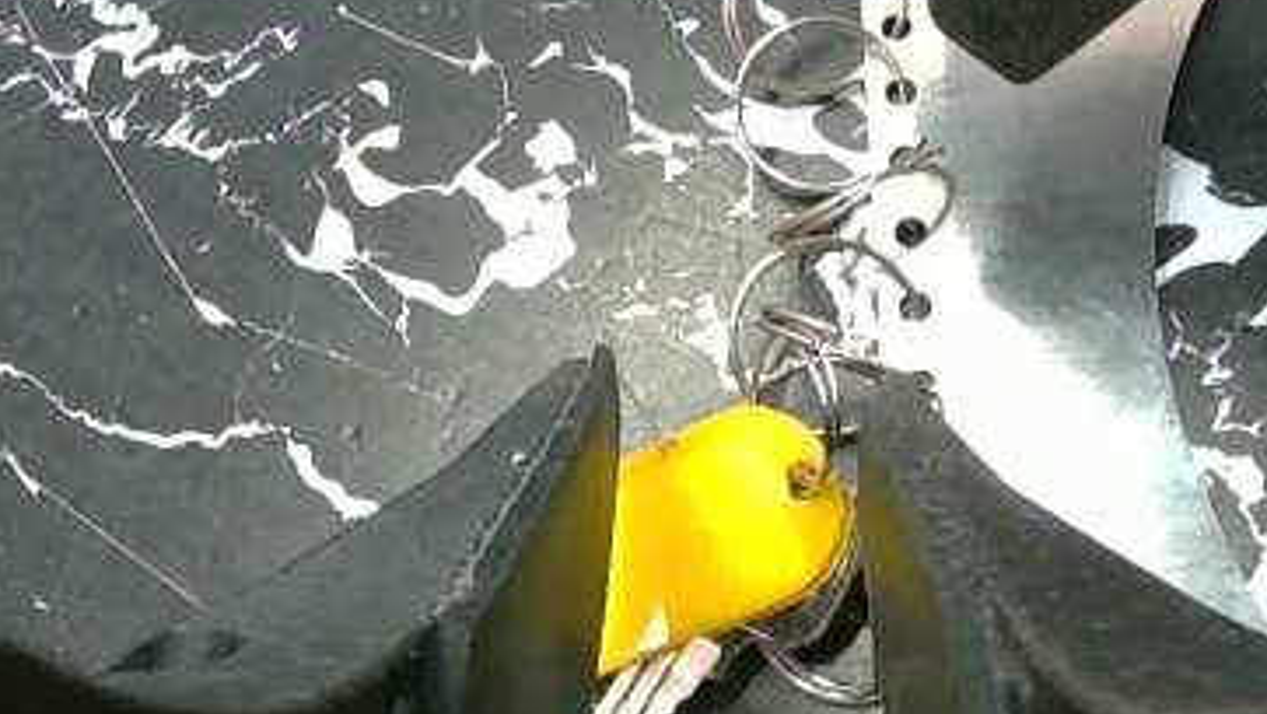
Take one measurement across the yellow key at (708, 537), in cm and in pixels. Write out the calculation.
Actual size ≈ 2.2 cm
Opposite edges: (674, 440), (740, 625)
Size in the image = √((740 − 674)² + (625 − 440)²) = 196 px
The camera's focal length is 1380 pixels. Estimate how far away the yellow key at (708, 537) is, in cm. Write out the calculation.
Depth = focal length × actual size ÷ size in the image = 1380 × 2.2 ÷ 196 = 15.5 cm
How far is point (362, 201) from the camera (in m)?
0.20
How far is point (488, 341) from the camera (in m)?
0.18
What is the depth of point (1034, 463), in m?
0.16
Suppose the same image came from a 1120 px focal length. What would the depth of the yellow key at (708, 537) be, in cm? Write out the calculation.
Depth = focal length × actual size ÷ size in the image = 1120 × 2.2 ÷ 196 = 12.6 cm
